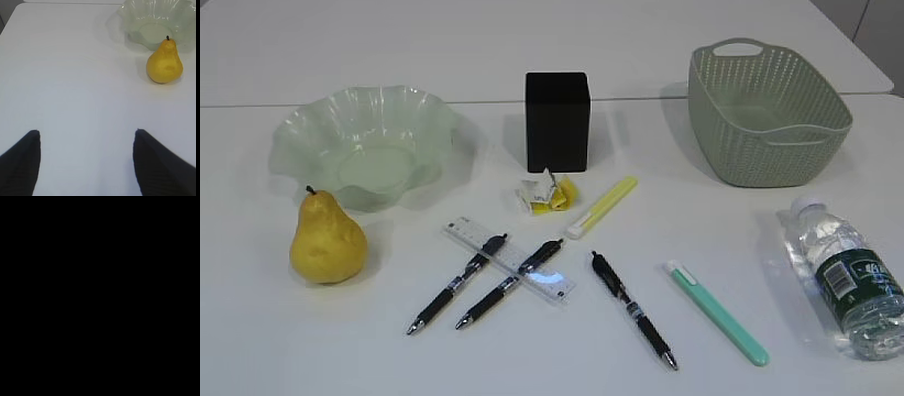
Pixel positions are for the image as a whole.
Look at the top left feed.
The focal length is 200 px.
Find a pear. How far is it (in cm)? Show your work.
Position in the image: (164, 63)
Edges: (153, 52), (181, 75)
Span in the image = √((181 − 153)² + (75 − 52)²) = 36 px
Actual span ≈ 7.0 cm
Distance = focal length × actual span / span in the image = 200 × 7.0 / 36 = 38.9 cm
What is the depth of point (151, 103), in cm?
40.3
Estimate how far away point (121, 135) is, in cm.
36.3
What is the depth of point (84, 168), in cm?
32.9
